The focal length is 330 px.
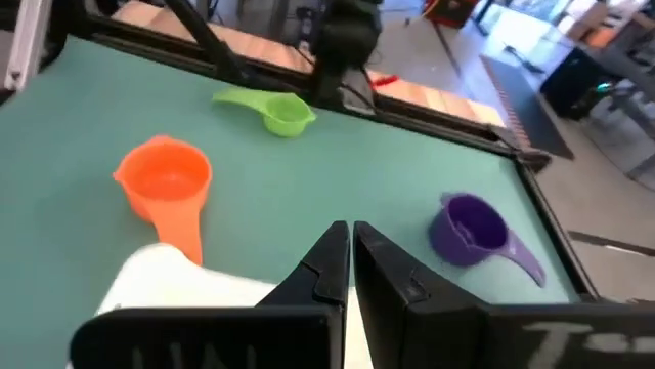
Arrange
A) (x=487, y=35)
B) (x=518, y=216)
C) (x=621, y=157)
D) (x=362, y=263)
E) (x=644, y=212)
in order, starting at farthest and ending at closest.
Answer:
(x=487, y=35) → (x=621, y=157) → (x=644, y=212) → (x=518, y=216) → (x=362, y=263)

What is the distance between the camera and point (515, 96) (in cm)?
278.0

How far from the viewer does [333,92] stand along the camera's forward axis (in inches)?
20.14

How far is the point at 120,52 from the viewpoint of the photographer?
0.492 m

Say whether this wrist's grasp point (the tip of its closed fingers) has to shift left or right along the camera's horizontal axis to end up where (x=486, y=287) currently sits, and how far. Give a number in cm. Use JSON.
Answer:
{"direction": "right", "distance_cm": 18.2}

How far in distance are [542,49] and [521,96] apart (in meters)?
0.937

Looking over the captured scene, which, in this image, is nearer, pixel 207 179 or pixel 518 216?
pixel 207 179

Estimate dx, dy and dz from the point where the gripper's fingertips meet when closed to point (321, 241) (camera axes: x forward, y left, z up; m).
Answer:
(-0.020, 0.011, 0.003)

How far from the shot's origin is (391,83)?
65.8 centimetres

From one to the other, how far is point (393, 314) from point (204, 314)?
40 millimetres

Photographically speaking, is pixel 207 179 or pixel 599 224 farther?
pixel 599 224

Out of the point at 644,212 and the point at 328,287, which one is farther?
the point at 644,212

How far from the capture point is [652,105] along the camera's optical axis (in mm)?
2503

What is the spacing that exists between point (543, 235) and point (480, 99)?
2365 millimetres

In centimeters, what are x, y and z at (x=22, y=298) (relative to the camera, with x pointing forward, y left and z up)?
(26.2, 23.9, -9.0)

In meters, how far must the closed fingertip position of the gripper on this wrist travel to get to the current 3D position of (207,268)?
0.248

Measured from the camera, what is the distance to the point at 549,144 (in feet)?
7.880

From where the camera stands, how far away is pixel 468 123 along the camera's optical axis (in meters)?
0.605

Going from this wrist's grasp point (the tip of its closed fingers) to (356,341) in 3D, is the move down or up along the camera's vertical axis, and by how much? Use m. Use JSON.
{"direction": "down", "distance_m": 0.125}

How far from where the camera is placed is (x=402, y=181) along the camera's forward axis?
0.476m

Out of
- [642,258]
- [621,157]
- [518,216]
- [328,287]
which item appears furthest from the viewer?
[621,157]

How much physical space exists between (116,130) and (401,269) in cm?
42.8

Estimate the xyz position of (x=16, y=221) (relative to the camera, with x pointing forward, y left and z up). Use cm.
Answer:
(29.9, 27.7, -3.4)

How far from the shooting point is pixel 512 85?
2916 mm

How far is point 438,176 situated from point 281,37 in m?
2.258

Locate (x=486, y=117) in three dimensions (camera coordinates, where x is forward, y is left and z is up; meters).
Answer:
(0.683, -0.335, 0.138)

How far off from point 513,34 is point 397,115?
3.745 metres
